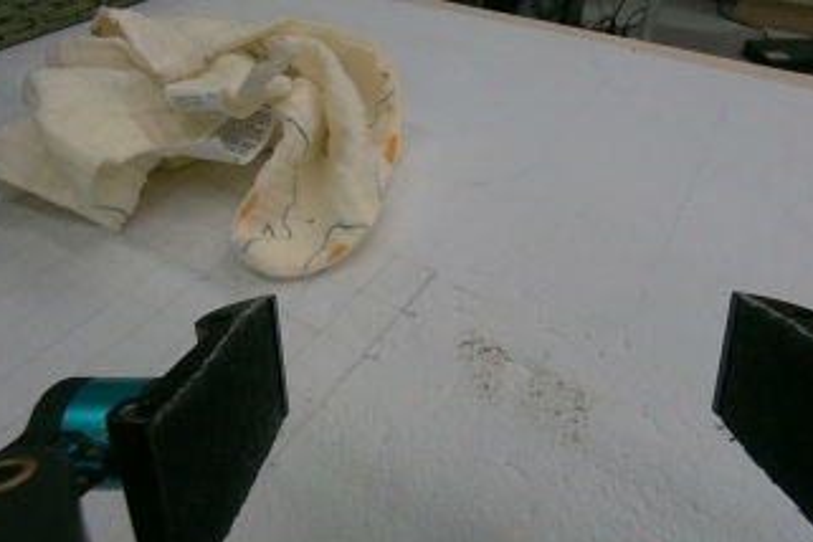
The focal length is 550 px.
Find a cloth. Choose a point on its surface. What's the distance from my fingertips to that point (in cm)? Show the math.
Where the fingertips would meet: at (486, 335), depth ≈ 11.2 cm
Cloth: at (188, 87), depth ≈ 21.5 cm
Ahead = object depth - fingertip depth = 21.5 - 11.2 = 10.3 cm
Right of the fingertips ≈ -10.9 cm
Down from the fingertips ≈ -9.1 cm
Straight-line distance = √(ahead² + right² + down²) = √(10.3² + (-10.9)² + (-9.1)²) = 17.5 cm
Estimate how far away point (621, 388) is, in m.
0.181
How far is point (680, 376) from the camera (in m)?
0.184
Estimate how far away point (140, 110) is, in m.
0.223
